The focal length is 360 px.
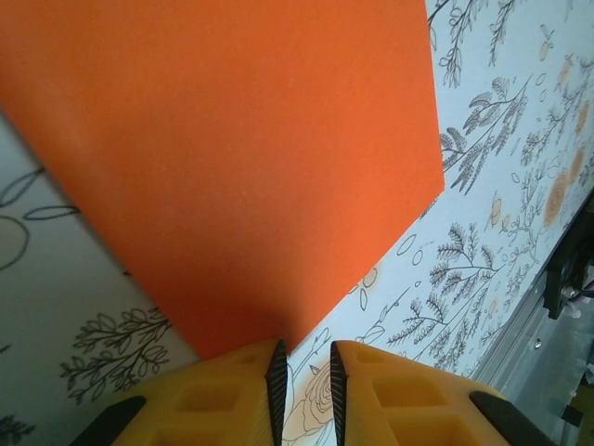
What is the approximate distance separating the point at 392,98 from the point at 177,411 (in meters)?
0.089

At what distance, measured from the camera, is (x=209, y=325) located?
0.077 meters

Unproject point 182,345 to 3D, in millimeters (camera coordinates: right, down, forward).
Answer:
(-24, 25, 74)

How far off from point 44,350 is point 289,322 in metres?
0.053

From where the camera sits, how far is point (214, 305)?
0.076 meters

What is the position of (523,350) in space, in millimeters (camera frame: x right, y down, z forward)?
(187, 106, 299)

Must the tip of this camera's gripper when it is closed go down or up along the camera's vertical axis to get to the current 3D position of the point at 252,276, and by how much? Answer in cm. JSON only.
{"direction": "up", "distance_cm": 2.3}

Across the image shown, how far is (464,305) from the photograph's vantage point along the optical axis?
17.8 cm

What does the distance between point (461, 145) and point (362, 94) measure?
62 millimetres

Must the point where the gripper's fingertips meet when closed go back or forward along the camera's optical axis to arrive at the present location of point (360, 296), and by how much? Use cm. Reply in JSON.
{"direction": "forward", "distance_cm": 2.0}

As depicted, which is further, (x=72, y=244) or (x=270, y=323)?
(x=270, y=323)

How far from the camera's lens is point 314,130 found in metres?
0.082

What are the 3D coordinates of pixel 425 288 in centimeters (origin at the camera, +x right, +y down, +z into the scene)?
(5.0, 2.6, 14.4)

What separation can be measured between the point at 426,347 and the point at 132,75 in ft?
0.507

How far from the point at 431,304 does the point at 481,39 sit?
0.101 meters

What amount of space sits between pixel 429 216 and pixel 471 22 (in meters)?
0.065

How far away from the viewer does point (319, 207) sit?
0.090 metres

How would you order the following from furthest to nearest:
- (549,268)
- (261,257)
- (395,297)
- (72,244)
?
(549,268) → (395,297) → (261,257) → (72,244)

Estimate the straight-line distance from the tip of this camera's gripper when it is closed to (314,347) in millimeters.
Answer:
11

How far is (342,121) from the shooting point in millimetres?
88

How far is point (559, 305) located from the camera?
0.303 m

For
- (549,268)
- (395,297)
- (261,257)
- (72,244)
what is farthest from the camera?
(549,268)

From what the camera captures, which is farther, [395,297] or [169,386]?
[395,297]

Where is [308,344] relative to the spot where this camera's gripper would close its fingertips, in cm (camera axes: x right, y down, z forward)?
(0.1, 0.0, 0.8)

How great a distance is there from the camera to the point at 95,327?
2.41 inches

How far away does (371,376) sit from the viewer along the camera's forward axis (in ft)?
0.229

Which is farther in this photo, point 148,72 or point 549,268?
point 549,268
